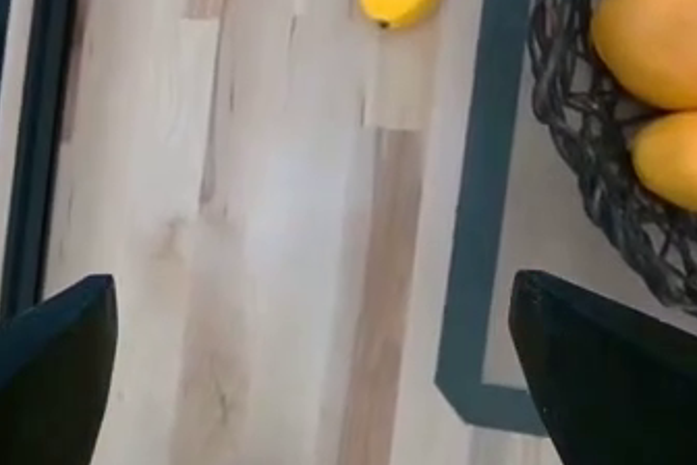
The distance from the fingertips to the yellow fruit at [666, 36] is 0.295 metres.
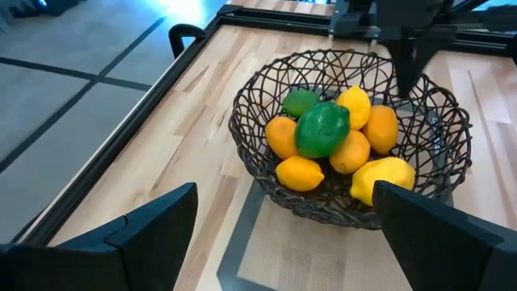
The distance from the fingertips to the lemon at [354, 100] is 0.326 metres.
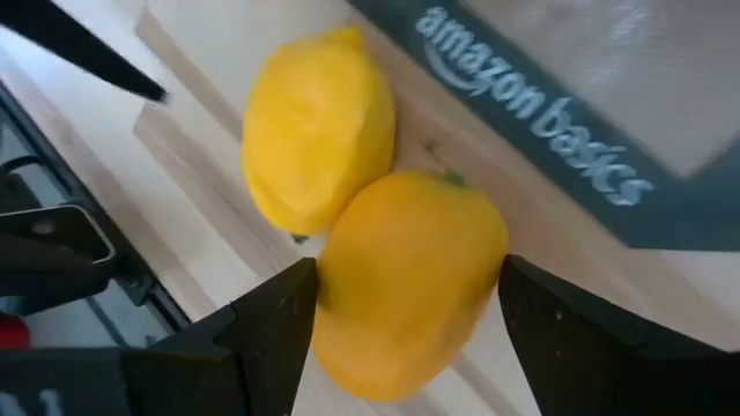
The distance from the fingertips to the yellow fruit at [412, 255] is 0.014 metres.
